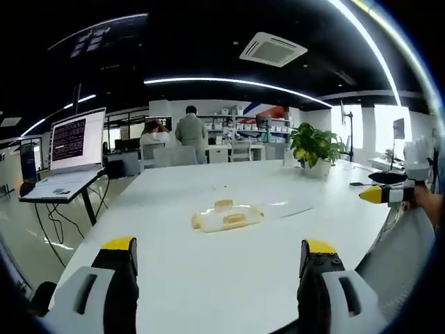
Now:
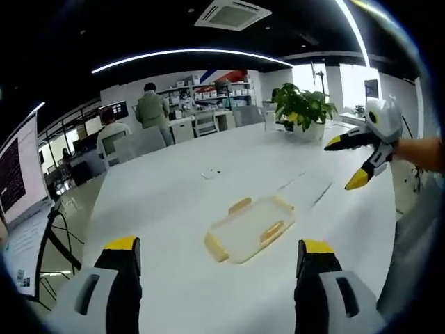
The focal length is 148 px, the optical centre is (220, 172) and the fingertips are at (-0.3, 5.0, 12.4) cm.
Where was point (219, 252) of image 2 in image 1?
[195, 222]
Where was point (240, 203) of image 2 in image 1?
[224, 201]
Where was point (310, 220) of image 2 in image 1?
[271, 225]
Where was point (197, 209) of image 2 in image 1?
[197, 202]
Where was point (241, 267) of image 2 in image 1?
[207, 235]
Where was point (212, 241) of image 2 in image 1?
[194, 217]
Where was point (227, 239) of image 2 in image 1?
[205, 219]
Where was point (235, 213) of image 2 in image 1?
[218, 207]
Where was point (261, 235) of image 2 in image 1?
[224, 218]
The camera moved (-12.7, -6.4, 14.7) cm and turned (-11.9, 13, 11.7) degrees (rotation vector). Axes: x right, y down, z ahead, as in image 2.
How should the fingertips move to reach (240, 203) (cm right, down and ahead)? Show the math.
In image 1: (224, 201)
Lens distortion: small
With the camera's turn undone = (224, 201) rotated by (11.9, -13, -11.7) degrees = (193, 172)
Disparity in x = 193 - 240 = -47 px
Pixels from centre = 193 - 220 = -27 px
Depth = (focal length * move right - pixels from centre * move ahead) / disparity = (148 * (-12.7) - (-27) * 14.7) / (-47) = (-1879.6 - (-396.9)) / (-47) = -1482.7 / (-47) = 31.5 cm
Right of the camera ≈ 4.5 cm
Down from the camera ≈ 6.8 cm
Offset = (right, down, depth) - fingertips = (4.5, 6.8, 31.5) - (-0.3, 5.0, 12.4) = (4.8, 1.8, 19.1) cm
Is that point where the fingertips would close? no
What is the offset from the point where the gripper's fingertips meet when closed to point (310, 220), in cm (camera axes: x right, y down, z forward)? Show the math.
In image 1: (271, 225)
Lens distortion: too large to triangulate
Depth by eye ≈ 26.6 cm
Right of the camera ≈ 19.8 cm
Down from the camera ≈ 10.6 cm
Offset = (right, down, depth) - fingertips = (19.8, 10.6, 26.6) - (-0.3, 5.0, 12.4) = (20.1, 5.6, 14.2) cm
Is that point where the fingertips would close? no
